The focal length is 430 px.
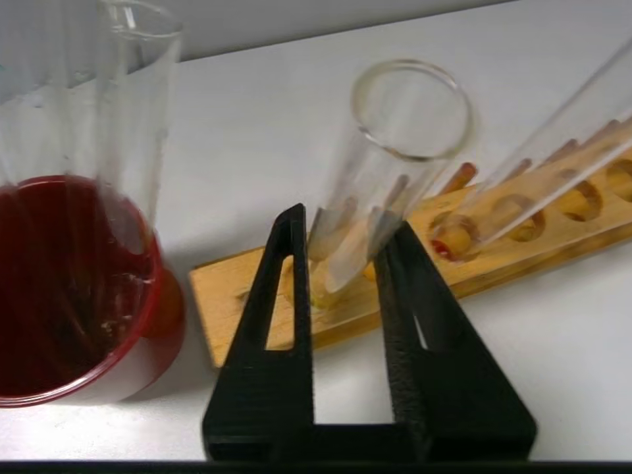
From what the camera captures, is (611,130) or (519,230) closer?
(611,130)

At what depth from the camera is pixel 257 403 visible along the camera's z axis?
0.072 meters

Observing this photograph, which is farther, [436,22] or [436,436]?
[436,22]

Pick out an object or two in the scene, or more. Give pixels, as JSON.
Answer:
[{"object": "yellow-pigment test tube", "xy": [347, 257]}]

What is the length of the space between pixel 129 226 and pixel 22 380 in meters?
0.076

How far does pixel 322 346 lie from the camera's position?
9.08 inches

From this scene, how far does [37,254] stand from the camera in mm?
172

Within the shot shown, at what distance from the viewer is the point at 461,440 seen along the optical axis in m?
0.066

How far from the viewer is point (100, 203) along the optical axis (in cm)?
16.1

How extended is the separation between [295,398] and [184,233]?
0.197 m

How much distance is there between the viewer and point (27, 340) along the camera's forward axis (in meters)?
0.178

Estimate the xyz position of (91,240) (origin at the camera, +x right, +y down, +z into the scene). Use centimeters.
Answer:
(-9.5, 0.1, 17.6)

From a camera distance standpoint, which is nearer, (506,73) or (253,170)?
(253,170)

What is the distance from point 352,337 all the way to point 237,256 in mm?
107

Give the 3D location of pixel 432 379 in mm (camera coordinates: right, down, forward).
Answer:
(20, 25, 75)

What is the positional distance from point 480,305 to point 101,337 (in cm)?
20.8

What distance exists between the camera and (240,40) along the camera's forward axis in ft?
1.007

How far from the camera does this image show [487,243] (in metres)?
0.167
